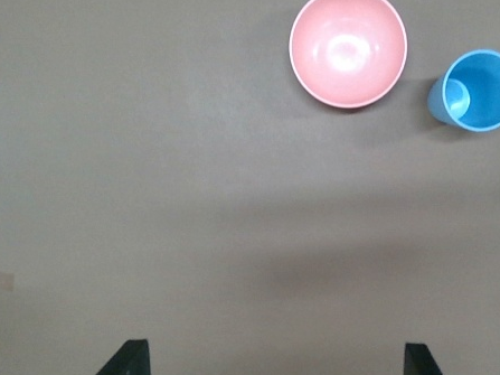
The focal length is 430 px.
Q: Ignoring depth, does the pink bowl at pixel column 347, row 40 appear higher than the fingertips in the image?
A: Yes.
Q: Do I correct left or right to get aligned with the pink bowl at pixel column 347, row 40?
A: Right.
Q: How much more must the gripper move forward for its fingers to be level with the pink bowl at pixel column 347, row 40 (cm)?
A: 39.5 cm.
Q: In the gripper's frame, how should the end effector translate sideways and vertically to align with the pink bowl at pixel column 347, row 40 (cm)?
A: Right: 6.1 cm, up: 20.5 cm.
